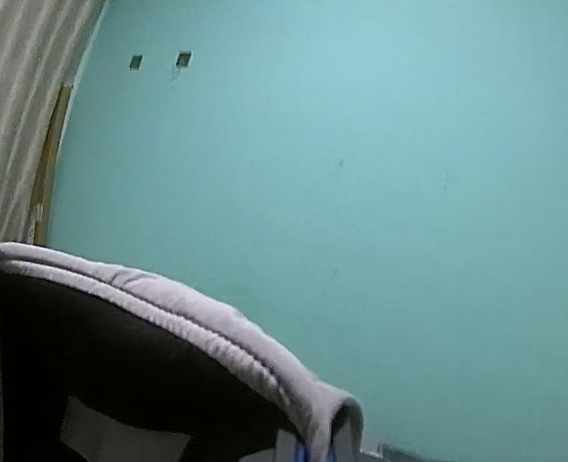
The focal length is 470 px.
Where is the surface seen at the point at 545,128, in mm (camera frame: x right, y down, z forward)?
(724, -308, 1162)

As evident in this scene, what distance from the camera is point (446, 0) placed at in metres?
1.310

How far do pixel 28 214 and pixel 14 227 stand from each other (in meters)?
0.098

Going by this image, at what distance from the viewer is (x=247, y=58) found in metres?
1.606

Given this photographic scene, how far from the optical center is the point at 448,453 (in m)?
1.241

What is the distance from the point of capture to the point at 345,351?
1408 millimetres

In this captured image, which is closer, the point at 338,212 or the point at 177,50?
the point at 338,212

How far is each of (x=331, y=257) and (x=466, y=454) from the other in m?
0.734

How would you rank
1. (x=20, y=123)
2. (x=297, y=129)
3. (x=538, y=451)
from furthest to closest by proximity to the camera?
(x=20, y=123), (x=297, y=129), (x=538, y=451)

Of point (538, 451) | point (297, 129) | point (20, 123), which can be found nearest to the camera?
point (538, 451)

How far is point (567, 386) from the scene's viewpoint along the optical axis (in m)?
1.090

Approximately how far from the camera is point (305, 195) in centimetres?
148.6

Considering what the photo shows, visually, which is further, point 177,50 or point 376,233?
point 177,50

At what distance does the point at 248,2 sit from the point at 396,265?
1.102 metres

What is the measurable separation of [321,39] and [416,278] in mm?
837

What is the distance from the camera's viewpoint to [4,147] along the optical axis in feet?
5.977

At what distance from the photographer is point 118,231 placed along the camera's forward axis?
6.081 ft

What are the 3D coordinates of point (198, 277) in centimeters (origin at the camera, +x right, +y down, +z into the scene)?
(-30.7, 16.1, 166.6)

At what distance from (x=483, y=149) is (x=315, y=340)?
773mm

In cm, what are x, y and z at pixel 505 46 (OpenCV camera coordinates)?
(64.3, -57.0, 122.4)

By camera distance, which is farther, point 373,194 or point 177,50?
point 177,50

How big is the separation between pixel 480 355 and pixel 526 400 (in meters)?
0.194

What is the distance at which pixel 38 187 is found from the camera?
2048 mm
